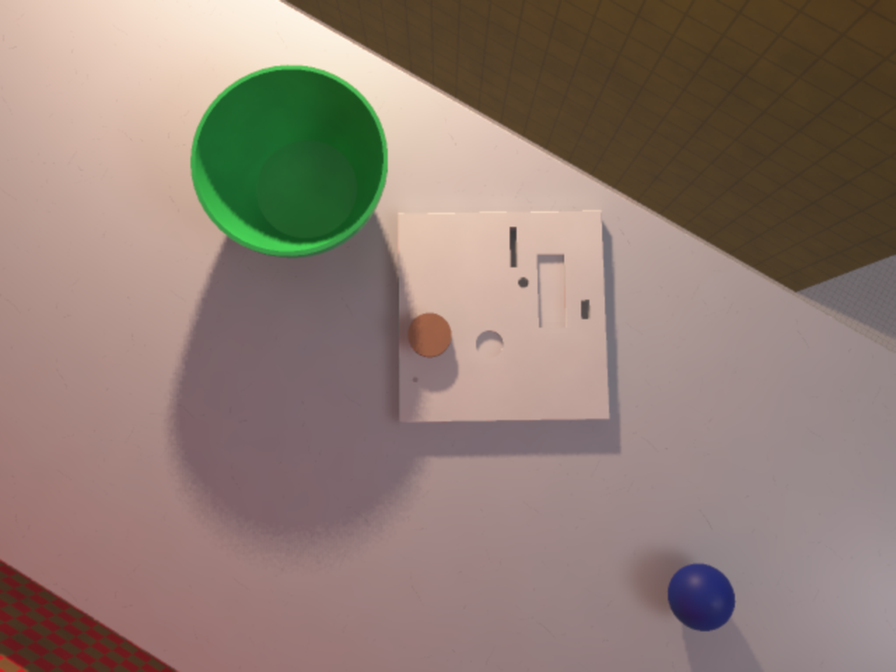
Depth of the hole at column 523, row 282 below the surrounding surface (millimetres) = 12
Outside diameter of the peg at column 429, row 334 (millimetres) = 40
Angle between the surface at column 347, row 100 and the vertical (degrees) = 12
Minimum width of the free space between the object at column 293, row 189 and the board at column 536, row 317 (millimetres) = 30
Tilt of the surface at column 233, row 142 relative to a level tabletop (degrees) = 68
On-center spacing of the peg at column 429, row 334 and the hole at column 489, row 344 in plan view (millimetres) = 56
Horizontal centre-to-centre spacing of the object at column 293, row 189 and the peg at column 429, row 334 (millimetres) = 186
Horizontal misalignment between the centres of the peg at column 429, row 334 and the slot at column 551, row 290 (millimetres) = 122
